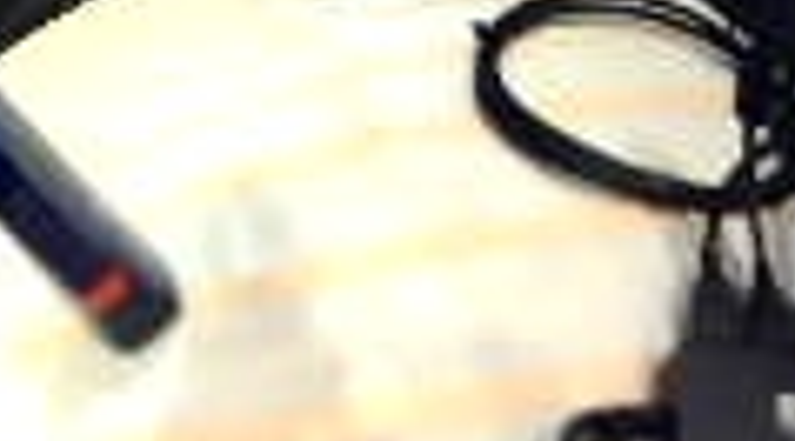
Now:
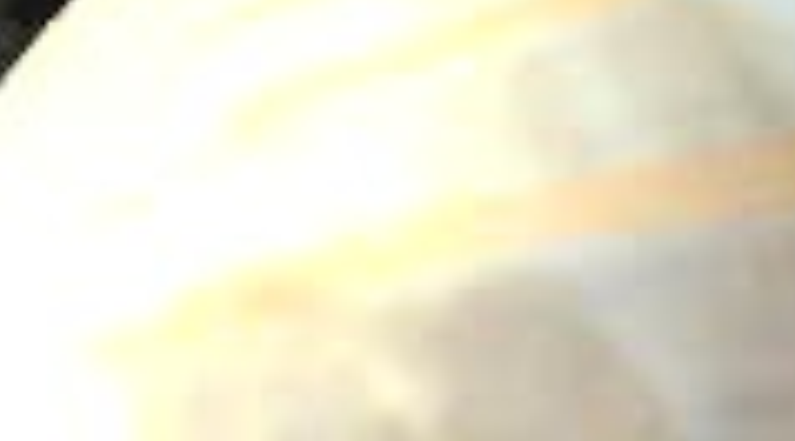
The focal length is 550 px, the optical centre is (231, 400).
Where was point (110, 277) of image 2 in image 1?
hidden
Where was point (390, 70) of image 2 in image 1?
[196, 51]
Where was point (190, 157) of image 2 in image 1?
[87, 97]
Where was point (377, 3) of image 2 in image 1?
[199, 26]
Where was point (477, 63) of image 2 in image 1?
[234, 43]
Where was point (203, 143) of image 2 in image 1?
[95, 90]
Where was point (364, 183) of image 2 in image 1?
[172, 91]
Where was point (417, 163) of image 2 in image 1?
[197, 80]
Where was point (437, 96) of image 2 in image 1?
[213, 57]
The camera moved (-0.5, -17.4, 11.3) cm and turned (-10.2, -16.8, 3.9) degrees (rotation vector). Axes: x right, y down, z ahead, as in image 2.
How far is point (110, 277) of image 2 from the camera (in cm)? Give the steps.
Match in image 1: hidden, so can't triangulate
Estimated depth ~ 22.7 cm
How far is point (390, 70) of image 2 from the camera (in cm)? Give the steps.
Match in image 1: (196, 51)
Lens distortion: too large to triangulate
Estimated depth ~ 14.4 cm
